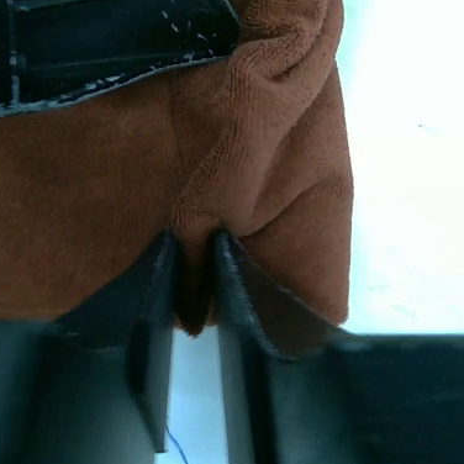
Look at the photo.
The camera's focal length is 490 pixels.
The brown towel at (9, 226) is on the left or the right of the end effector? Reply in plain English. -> To reach the brown towel at (9, 226), the hand has to go left.
